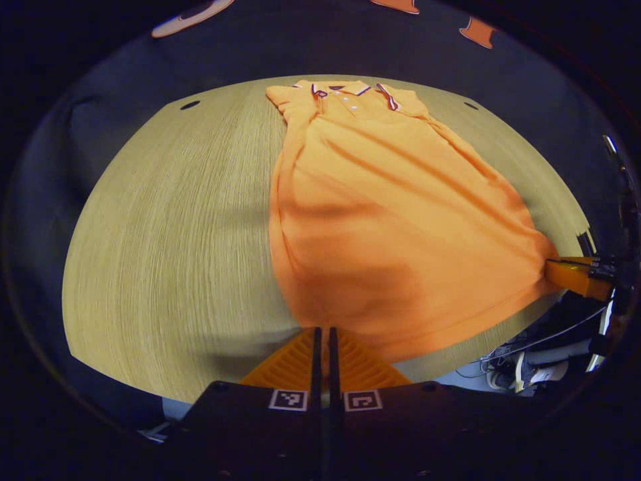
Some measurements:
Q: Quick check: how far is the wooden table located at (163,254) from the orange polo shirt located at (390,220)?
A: 223 millimeters
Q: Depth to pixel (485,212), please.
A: 186 millimeters
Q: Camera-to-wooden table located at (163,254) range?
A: 173 millimeters
